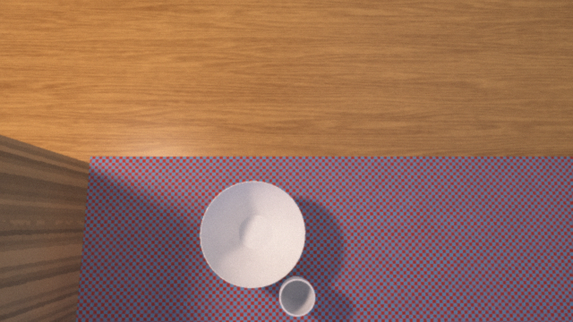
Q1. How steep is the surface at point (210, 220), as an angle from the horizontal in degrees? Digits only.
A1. 60

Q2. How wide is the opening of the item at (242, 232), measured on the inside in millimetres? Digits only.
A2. 229

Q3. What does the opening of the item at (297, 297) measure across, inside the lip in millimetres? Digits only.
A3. 71

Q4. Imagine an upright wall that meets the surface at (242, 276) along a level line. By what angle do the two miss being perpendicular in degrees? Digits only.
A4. 59

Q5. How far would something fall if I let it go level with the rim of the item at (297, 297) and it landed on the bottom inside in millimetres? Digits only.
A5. 95

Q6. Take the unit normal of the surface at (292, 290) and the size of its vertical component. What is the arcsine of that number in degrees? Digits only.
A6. 90

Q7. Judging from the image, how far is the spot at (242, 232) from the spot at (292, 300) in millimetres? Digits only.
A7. 204

